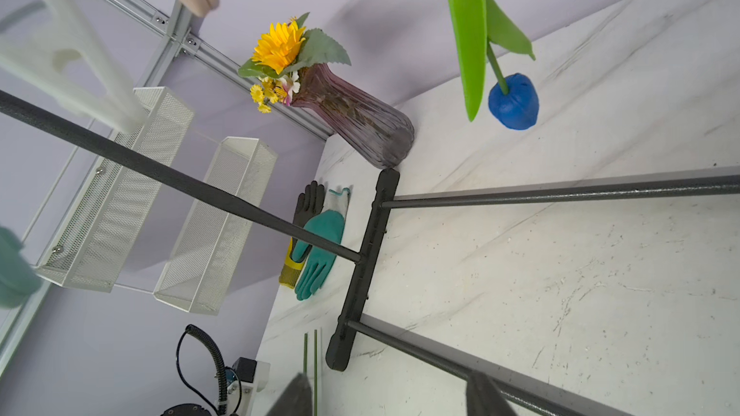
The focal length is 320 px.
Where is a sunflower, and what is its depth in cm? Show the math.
Pixel: (280, 44)
Opposite edges: (268, 66), (293, 20)
Size in the image = √((293 - 268)² + (66 - 20)²) = 52 px
True size ≈ 6.4 cm
Distance from the camera = focal length · true size / size in the image = 320 · 6.4 / 52 = 39.4 cm
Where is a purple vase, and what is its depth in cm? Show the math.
Pixel: (370, 124)
Opposite edges: (300, 80), (408, 152)
Size in the image = √((408 - 300)² + (152 - 80)²) = 130 px
True size ≈ 21.1 cm
Distance from the camera = focal length · true size / size in the image = 320 · 21.1 / 130 = 51.9 cm
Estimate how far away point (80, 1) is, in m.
0.597
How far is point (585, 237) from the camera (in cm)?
31.2
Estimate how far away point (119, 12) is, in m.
0.633
